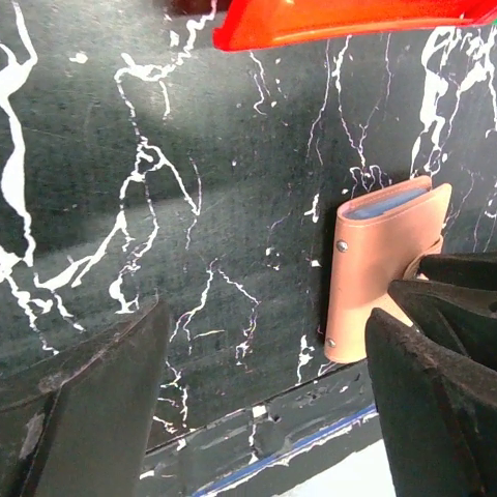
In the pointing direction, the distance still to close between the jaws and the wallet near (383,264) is seven centimetres.
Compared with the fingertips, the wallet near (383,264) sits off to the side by six centimetres to the right.
